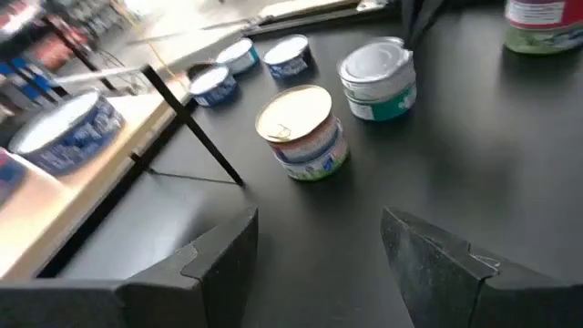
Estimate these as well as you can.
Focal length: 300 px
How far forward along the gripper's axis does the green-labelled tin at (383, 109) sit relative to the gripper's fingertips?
10.1 inches
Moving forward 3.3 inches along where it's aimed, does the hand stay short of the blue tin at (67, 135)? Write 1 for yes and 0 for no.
1
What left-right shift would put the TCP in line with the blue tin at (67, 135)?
left by 7.7 inches
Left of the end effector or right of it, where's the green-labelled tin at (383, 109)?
right
